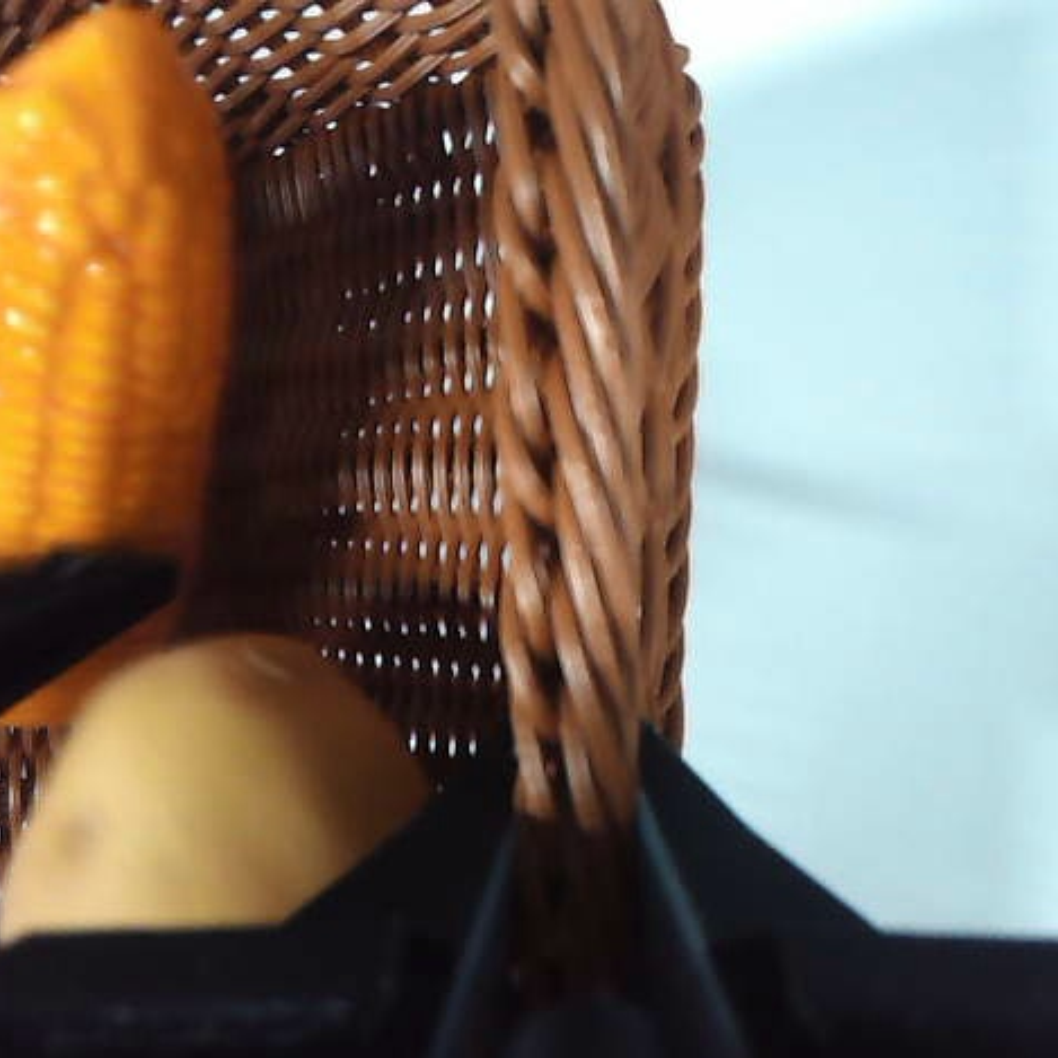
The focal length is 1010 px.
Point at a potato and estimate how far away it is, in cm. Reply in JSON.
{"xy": [206, 790], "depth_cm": 12.3}
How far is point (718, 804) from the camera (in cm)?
10.3
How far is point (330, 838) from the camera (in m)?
0.125
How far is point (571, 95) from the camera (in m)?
0.104
